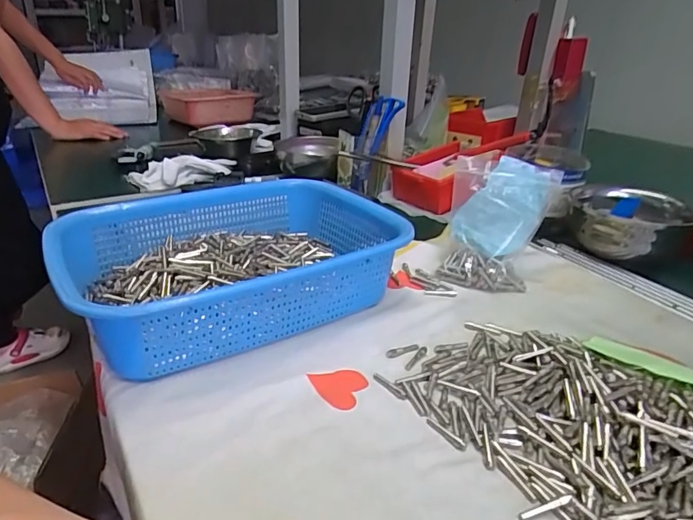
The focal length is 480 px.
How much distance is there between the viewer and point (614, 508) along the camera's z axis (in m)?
0.26

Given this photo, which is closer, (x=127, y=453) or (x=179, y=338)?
(x=127, y=453)

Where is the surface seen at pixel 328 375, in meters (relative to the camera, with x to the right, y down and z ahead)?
(-0.014, 0.084, 0.347)

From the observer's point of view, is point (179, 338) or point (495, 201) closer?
point (179, 338)

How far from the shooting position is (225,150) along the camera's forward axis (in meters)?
0.85

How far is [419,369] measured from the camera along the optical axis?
361mm

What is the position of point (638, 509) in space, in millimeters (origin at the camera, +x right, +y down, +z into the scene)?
(150, 129, 258)

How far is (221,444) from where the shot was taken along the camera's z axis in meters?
0.28

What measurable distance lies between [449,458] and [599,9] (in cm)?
110.4

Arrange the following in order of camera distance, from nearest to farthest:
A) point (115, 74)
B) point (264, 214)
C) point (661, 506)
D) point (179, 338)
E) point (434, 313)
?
point (661, 506), point (179, 338), point (434, 313), point (264, 214), point (115, 74)

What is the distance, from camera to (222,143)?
2.756ft

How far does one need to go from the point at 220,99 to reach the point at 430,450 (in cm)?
110.8

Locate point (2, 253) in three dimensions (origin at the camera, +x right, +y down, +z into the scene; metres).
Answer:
(-0.833, -0.015, 1.094)

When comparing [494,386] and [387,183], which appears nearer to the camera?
[494,386]

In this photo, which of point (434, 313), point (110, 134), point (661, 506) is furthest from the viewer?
point (110, 134)

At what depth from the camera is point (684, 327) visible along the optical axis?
419 millimetres

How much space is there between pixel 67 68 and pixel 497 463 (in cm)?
151.4

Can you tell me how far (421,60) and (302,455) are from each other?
0.93m

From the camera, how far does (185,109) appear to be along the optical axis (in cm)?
114.9

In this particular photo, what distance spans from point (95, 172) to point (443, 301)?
3.477ft

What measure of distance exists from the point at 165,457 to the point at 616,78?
1.38 m

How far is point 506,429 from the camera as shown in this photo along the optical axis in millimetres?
306

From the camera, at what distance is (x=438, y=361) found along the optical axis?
366 mm
